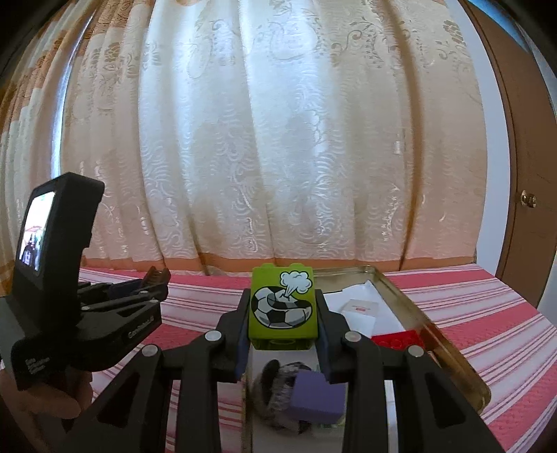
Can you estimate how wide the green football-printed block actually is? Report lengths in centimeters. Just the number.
3.1
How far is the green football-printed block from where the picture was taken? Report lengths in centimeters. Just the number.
9.5
